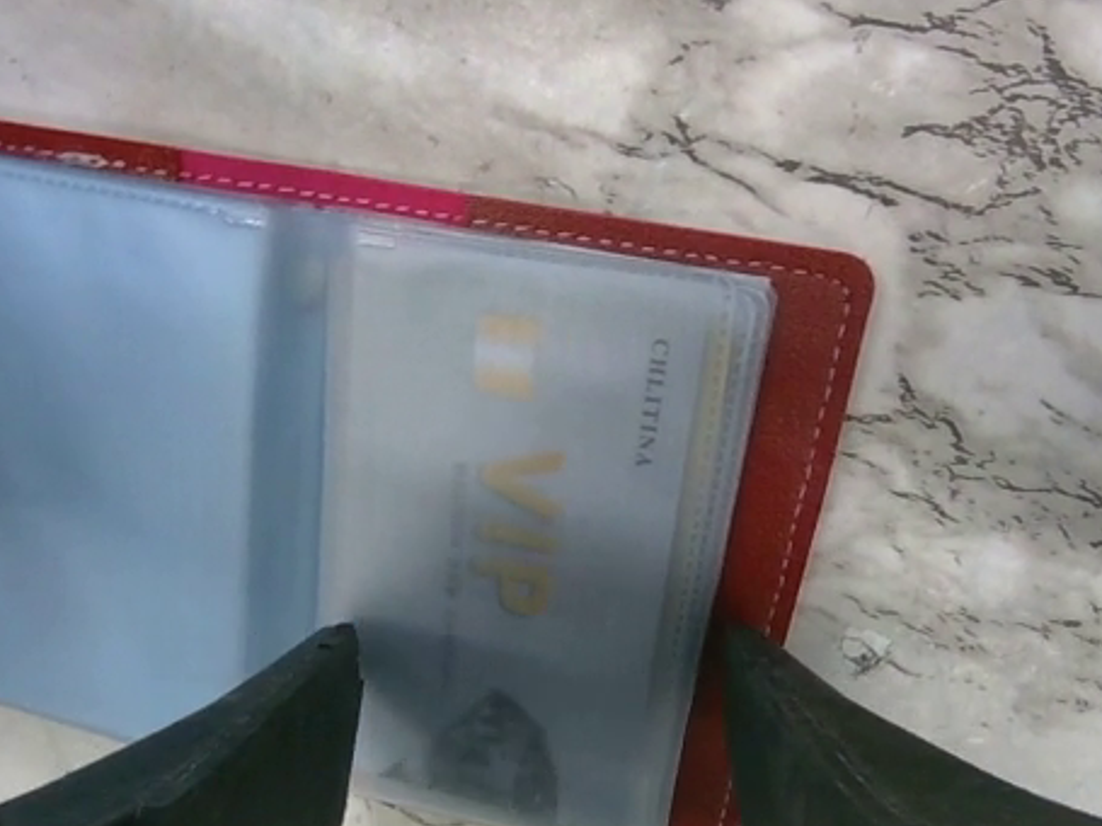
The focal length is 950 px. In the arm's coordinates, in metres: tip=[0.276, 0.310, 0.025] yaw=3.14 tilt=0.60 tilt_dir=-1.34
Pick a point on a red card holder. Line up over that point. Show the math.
Red card holder: pixel (822, 287)
Where the gripper would land: (537, 649)
Error right in the image ≈ 0.042 m
Error up in the image ≈ 0.055 m
Image right, in the arm's axes = (cos(yaw), sin(yaw)) = (cos(3.14), sin(3.14)) = (-1.000, 0.002)
Image up, in the arm's axes = (-sin(yaw), cos(yaw)) = (-0.002, -1.000)
Move = error right × image right + error up × image up = 0.042 × (-1.000, 0.002) + 0.055 × (-0.002, -1.000) = (-0.042, -0.055) m
New position = tip + move = (0.276, 0.310) + (-0.042, -0.055) = (0.234, 0.255) m
Distance to move = √((-0.042)² + (-0.055)²) = 0.069 m
Lined up before moving (within 0.02 m)? 0.069 ≥ 0.02, so no
